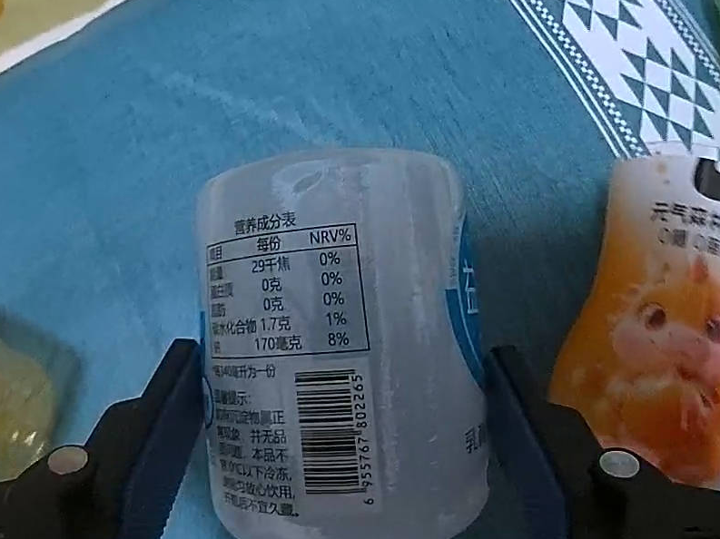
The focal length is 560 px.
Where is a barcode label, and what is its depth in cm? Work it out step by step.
Location: (332, 415)
Edges: (299, 433), (365, 430)
Size in pixels = √((365 - 299)² + (433 - 430)²) = 66 px
True size ≈ 1.1 cm
Depth = focal length · true size / size in pixels = 560 · 1.1 / 66 = 9.3 cm
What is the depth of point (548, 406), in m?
0.088
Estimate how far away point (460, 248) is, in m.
0.102
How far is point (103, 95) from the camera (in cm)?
18.3
